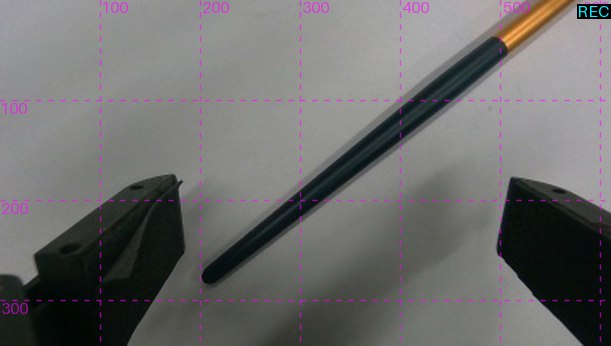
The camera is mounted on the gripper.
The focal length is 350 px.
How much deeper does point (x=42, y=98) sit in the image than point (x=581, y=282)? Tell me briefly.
It's 0.032 meters deeper.

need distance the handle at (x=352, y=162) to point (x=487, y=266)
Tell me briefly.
roughly 0.055 meters

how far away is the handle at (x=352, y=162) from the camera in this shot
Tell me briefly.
0.102 meters or so.

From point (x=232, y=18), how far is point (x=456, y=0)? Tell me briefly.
Approximately 0.069 meters.

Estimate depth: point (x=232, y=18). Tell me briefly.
Depth: 0.102 meters.

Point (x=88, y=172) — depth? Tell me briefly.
Point (x=88, y=172) sits about 0.100 meters away.

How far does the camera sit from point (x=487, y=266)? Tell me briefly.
About 0.110 meters from the camera.

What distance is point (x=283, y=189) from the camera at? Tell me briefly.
0.104 meters.

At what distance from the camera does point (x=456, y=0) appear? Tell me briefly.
About 0.106 meters from the camera.

